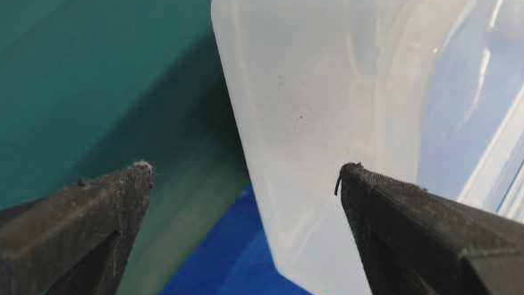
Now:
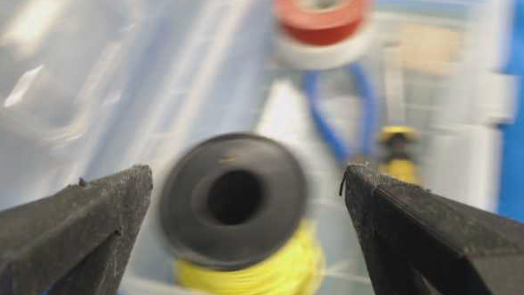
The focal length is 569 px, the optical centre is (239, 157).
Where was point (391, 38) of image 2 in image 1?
out of view
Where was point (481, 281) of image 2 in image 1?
on the gripper
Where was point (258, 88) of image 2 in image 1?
out of view
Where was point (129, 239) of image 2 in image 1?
on the gripper
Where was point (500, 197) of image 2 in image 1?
out of view
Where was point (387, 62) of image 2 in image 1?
out of view
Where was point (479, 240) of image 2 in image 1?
on the gripper
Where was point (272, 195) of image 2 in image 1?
out of view
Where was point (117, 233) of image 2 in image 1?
on the gripper
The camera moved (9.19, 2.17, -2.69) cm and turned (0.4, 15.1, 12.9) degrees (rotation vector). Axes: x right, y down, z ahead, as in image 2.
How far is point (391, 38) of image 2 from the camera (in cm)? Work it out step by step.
Match in image 1: out of view, so can't triangulate
Estimated depth ~ 45.9 cm
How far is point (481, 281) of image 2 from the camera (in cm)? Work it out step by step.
Match in image 1: it moves with the camera, so can't triangulate
Estimated depth ~ 8.8 cm
